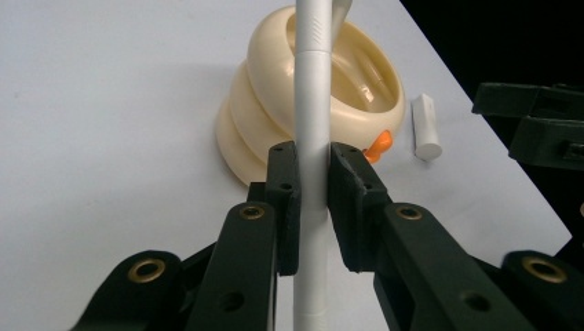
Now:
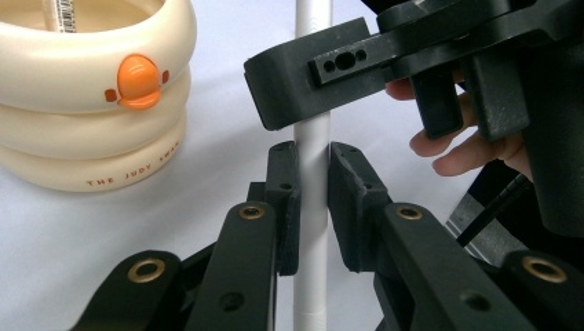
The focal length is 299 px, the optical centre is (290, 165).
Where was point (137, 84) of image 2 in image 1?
[381, 150]
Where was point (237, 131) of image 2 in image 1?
hidden
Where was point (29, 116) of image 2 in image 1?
hidden
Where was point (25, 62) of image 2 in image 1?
[338, 126]
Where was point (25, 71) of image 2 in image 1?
[335, 130]
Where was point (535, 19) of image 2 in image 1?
out of view
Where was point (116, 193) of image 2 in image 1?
hidden
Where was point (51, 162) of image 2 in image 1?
hidden
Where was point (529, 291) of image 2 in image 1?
on the gripper
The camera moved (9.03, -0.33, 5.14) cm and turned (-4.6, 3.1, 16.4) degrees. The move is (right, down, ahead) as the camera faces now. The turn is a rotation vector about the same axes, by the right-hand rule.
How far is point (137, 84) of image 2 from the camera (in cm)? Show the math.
Same point in image 1: (381, 150)
Lens distortion: small
Without the rotation = (381, 150) rotated by (4.6, -3.1, -16.4) degrees = (353, 104)
Parallax in x = 353 - 137 = 216 px
Pixels from centre = 353 - 290 = 63 px
Depth = (focal length × move right - pixels from centre × move ahead) / parallax = (299 × 9.03 - 63 × 5.14) / 216 = (2699.97 - 323.82) / 216 = 2376.15 / 216 = 11.0 cm
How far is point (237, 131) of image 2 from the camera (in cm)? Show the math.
Same point in image 1: hidden, so can't triangulate
Depth ≈ 22.6 cm
